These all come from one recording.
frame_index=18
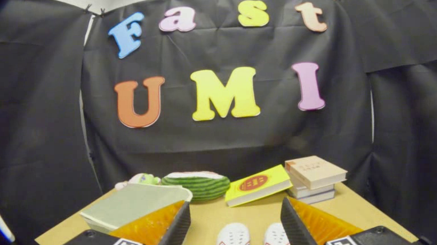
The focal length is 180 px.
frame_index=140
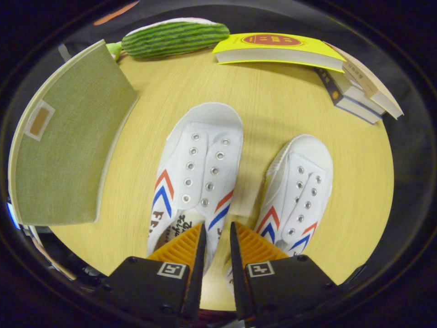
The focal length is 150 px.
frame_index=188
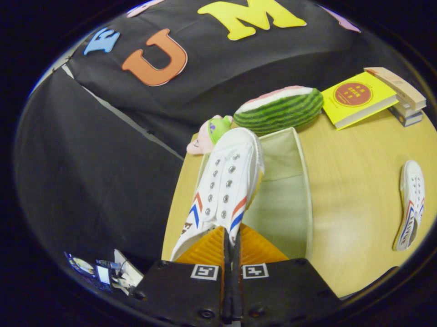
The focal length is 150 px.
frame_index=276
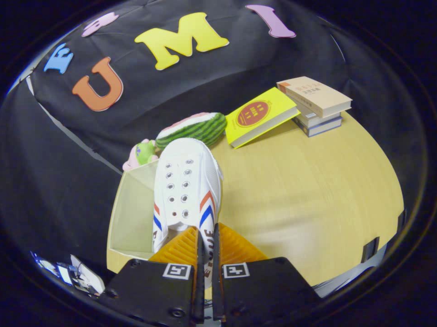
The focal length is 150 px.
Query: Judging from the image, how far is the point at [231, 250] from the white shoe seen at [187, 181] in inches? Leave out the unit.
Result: 3.6
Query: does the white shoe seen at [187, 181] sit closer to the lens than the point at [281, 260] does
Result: no
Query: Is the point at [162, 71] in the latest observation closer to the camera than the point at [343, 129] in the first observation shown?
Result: yes
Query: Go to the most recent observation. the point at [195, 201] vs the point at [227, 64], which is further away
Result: point at [227, 64]
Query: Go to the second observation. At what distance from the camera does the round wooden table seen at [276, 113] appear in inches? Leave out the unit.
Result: 8.3
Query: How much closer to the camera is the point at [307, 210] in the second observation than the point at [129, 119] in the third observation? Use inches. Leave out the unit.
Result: 28.6
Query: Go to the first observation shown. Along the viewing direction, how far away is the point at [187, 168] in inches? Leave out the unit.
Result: 39.4
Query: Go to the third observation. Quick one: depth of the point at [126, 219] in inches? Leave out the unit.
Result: 27.8
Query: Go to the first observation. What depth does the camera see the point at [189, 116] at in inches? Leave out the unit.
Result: 39.2
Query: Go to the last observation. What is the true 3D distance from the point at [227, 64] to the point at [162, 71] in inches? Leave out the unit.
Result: 12.0
